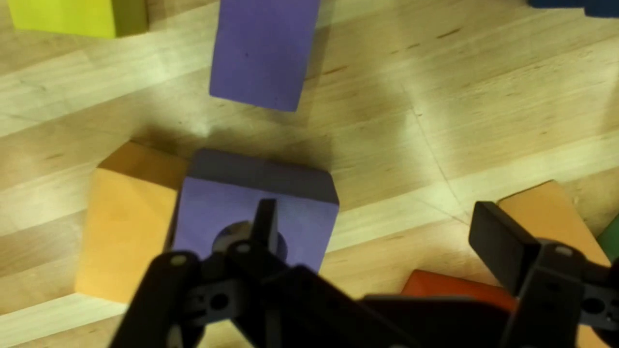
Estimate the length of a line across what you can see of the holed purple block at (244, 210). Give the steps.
Physical size ≈ 7.7 cm
Opposite edges: (177, 198), (333, 227)
Size in the image = √((333 - 177)² + (227 - 198)²) = 159 px
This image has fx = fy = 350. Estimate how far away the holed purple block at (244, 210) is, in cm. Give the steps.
Distance from the camera = focal length × physical size / size in the image = 350 × 7.7 / 159 = 16.9 cm
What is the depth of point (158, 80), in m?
0.179
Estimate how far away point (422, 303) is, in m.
0.093
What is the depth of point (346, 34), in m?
0.176
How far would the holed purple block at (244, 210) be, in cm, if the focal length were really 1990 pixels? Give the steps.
Distance from the camera = focal length × physical size / size in the image = 1990 × 7.7 / 159 = 96.4 cm
